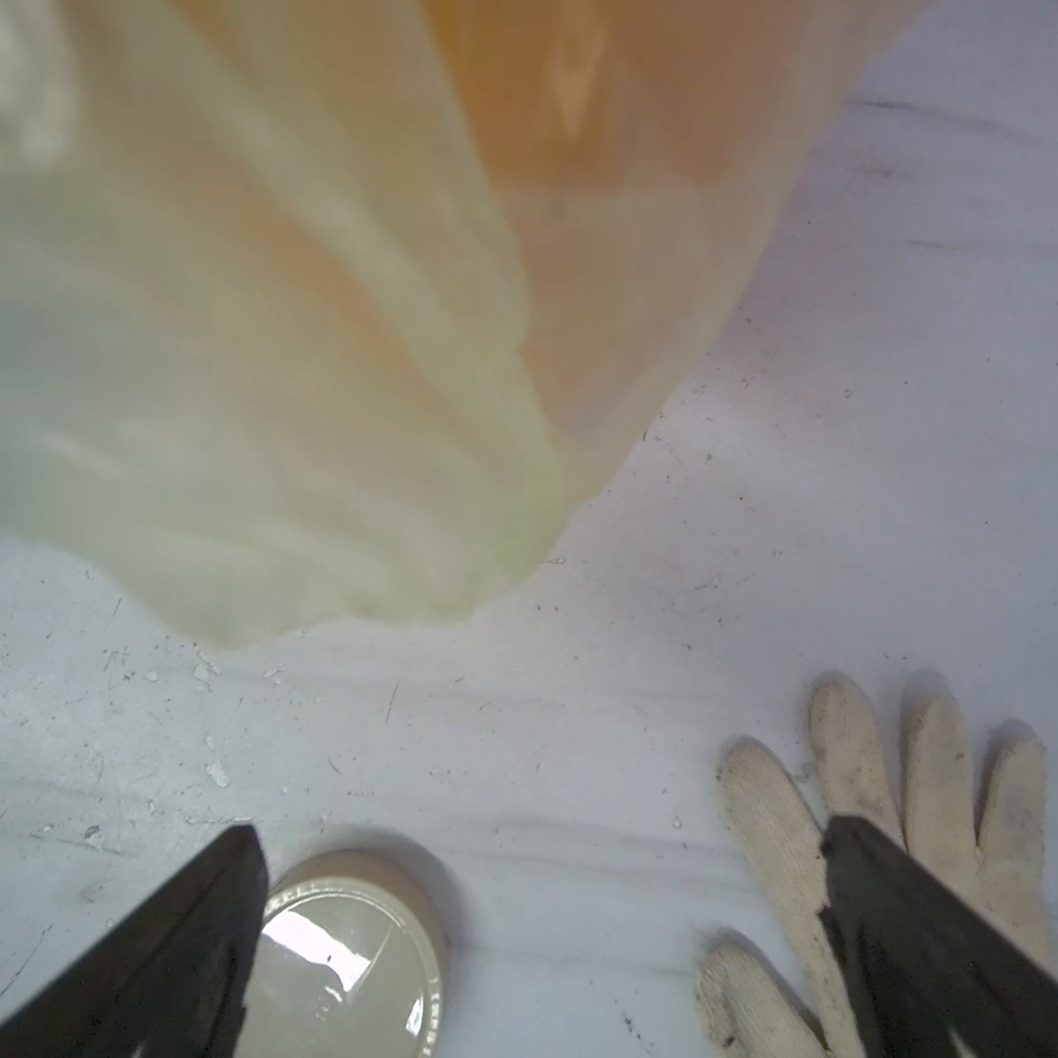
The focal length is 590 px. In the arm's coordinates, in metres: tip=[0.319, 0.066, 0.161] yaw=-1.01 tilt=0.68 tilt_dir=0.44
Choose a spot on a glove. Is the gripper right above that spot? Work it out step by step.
Glove: at (989, 868)
Going straight down, the gripper lands at: (508, 734)
Offset right in the picture: about 0.191 m
Offset up in the picture: about -0.047 m
Picture right, in the arm's axes = (cos(yaw), sin(yaw)) = (cos(-1.01), sin(-1.01)) = (0.532, -0.847)
Picture up, in the arm's axes = (-sin(yaw), cos(yaw)) = (0.847, 0.532)
Move = offset right * picture right + offset up * picture up = 0.191 * (0.532, -0.847) + (-0.047) * (0.847, 0.532) = (0.062, -0.187) m
New position = tip + move = (0.319, 0.066) + (0.062, -0.187) = (0.381, -0.121) m
Distance to move = sqrt(0.062^2 + (-0.187)^2) = 0.197 m
Lined up (within 0.02 m)? 0.197 >= 0.02, so no
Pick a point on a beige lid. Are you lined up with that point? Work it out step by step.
Beige lid: at (349, 964)
Going straight down, the gripper lands at: (508, 734)
Offset right in the picture: about -0.056 m
Offset up in the picture: about -0.075 m
Picture right, in the arm's axes = (cos(yaw), sin(yaw)) = (cos(-1.01), sin(-1.01)) = (0.532, -0.847)
Picture up, in the arm's axes = (-sin(yaw), cos(yaw)) = (0.847, 0.532)
Move = offset right * picture right + offset up * picture up = -0.056 * (0.532, -0.847) + (-0.075) * (0.847, 0.532) = (-0.093, 0.008) m
New position = tip + move = (0.319, 0.066) + (-0.093, 0.008) = (0.226, 0.074) m
Distance to move = sqrt((-0.093)^2 + 0.008^2) = 0.093 m
Lined up (within 0.02 m)? 0.093 >= 0.02, so no
